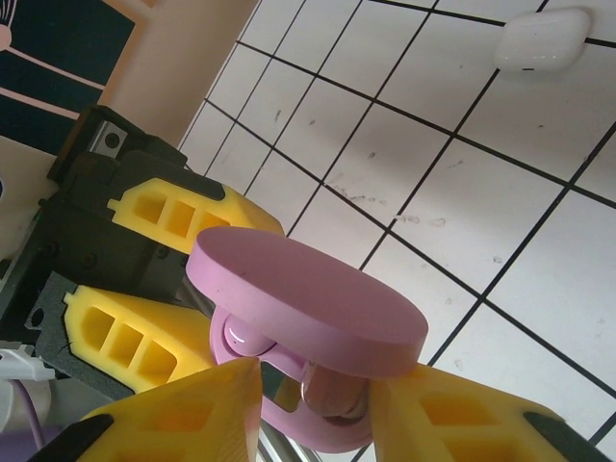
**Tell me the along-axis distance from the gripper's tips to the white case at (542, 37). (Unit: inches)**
10 inches

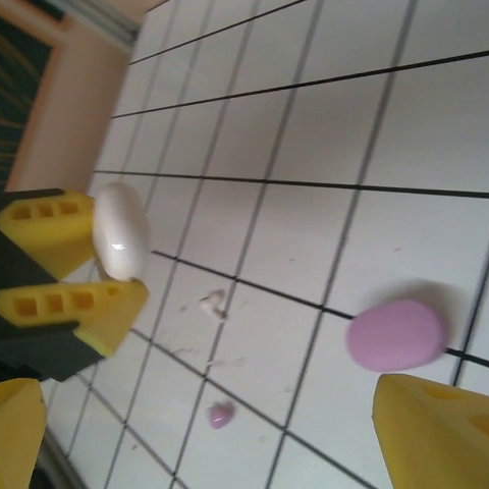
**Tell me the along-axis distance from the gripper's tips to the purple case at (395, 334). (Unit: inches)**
5 inches

